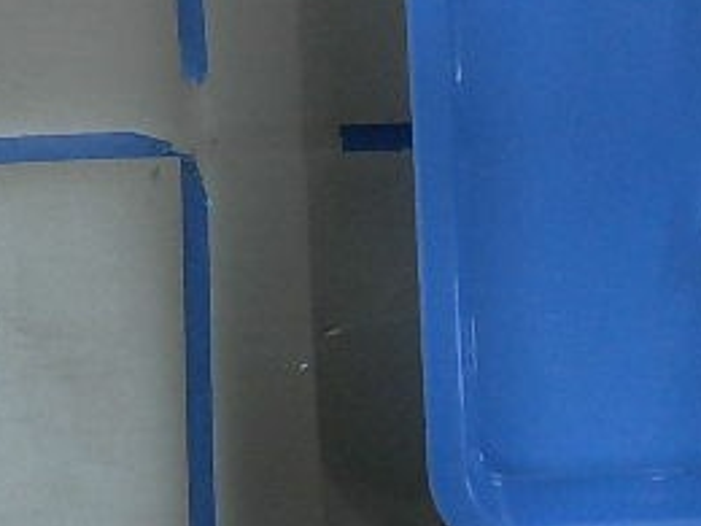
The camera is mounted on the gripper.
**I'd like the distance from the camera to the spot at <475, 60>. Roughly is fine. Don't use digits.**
four hundred seventy-eight millimetres

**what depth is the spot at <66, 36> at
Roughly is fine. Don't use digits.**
four hundred fifty-six millimetres

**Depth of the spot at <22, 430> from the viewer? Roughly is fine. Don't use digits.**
four hundred seventy-three millimetres

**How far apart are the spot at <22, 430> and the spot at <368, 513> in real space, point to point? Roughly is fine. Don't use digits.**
one hundred thirty-seven millimetres

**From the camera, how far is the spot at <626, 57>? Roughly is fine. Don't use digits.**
four hundred eighty-six millimetres

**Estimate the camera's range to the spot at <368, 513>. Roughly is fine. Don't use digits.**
four hundred ninety-five millimetres

